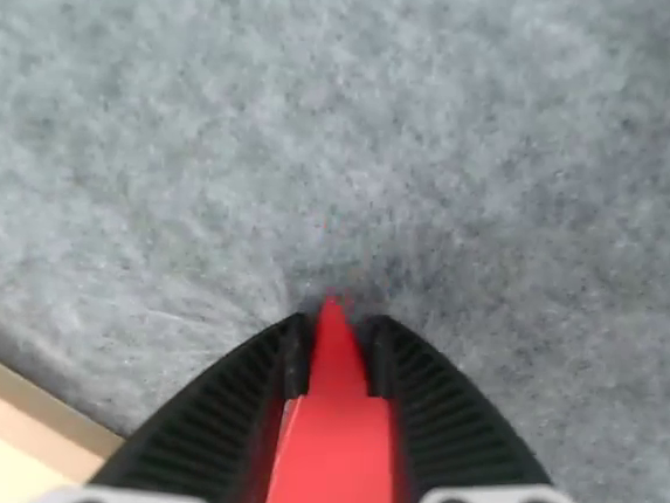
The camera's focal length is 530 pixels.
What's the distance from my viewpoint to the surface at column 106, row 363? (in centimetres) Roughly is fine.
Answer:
The surface at column 106, row 363 sits about 13 centimetres away.
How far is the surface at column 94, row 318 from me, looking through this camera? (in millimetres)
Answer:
I'd say 122 millimetres.
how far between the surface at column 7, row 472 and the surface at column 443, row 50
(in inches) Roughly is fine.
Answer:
I get 6 inches.
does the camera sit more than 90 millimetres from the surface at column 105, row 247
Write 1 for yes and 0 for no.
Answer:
1
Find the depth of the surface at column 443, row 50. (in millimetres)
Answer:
105 millimetres, roughly.
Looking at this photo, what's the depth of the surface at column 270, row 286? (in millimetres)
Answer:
Roughly 121 millimetres.
